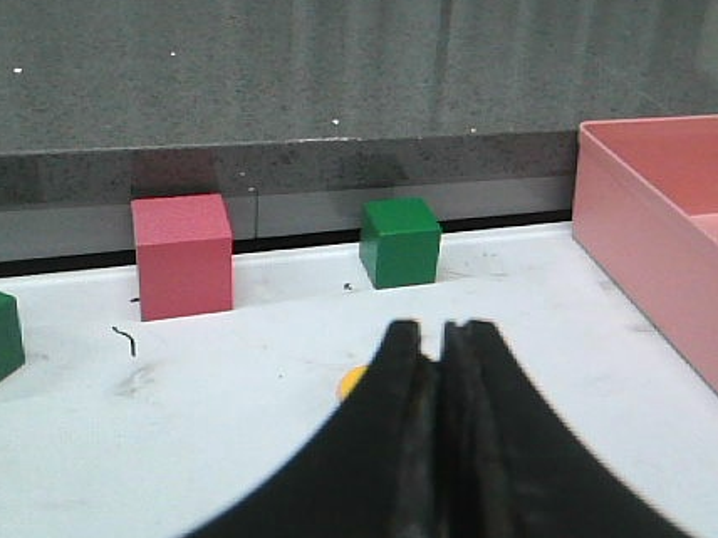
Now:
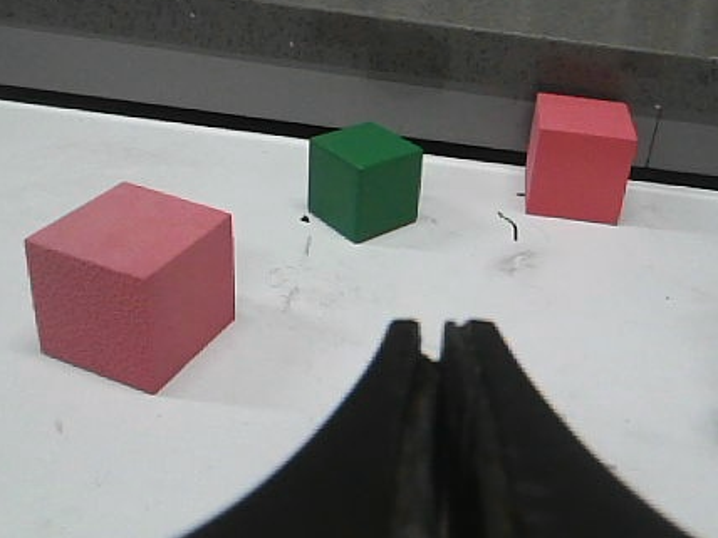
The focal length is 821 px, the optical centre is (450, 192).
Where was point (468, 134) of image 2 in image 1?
[71, 247]
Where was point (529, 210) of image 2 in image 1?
[144, 317]
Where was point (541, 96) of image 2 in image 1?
[135, 204]
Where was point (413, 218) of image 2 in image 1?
[21, 361]
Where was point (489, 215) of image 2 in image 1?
[103, 333]
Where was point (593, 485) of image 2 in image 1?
on the gripper
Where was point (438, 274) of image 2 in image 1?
[55, 419]
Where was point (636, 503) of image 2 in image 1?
on the gripper
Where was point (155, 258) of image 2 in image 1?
out of view
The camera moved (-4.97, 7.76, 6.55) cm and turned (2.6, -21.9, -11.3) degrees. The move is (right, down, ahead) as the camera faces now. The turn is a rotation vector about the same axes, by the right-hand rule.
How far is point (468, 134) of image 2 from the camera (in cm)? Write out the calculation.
In image 1: (71, 247)
Lens distortion: small
With the camera's turn undone = (71, 247) rotated by (-2.6, 21.9, 11.3) degrees = (400, 239)
Disparity in y = 239 - 134 = 105 px
Pixels from centre = 239 - 192 = 47 px
Depth = (focal length * move down - pixels from centre * move ahead) / disparity = (821 * 7.76 - 47 * 6.55) / 105 = (6370.96 - 307.85) / 105 = 6063.11 / 105 = 57.7 cm
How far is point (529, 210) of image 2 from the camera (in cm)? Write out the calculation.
In image 1: (144, 317)
Lens distortion: small
With the camera's turn undone = (144, 317) rotated by (-2.6, 21.9, 11.3) degrees = (448, 317)
Disparity in y = 317 - 210 = 107 px
Pixels from centre = 317 - 192 = 125 px
Depth = (focal length * move down - pixels from centre * move ahead) / disparity = (821 * 7.76 - 125 * 6.55) / 107 = (6370.96 - 818.75) / 107 = 5552.21 / 107 = 51.9 cm
